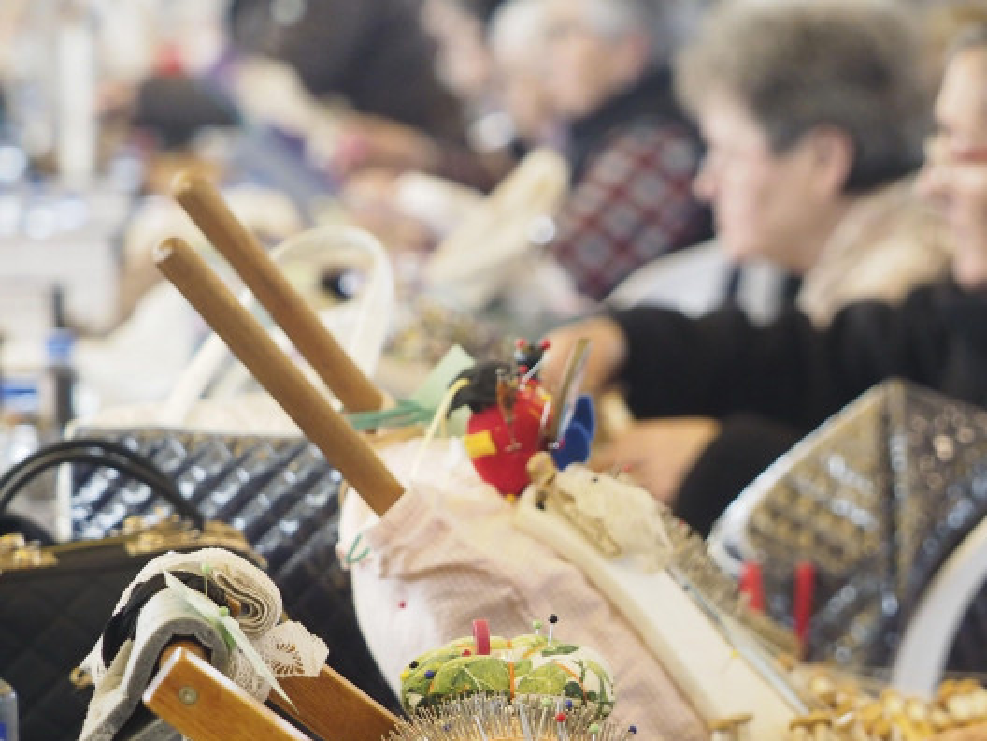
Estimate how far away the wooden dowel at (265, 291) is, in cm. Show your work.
Edge pixels: (177, 174), (371, 411)
Actual span ≈ 14.6 cm
Apparent span = √((371 − 177)² + (411 − 174)²) = 306 px
Focal length ≈ 4700 px
Distance = focal length × actual span ÷ apparent span = 4700 × 14.6 ÷ 306 = 224.2 cm
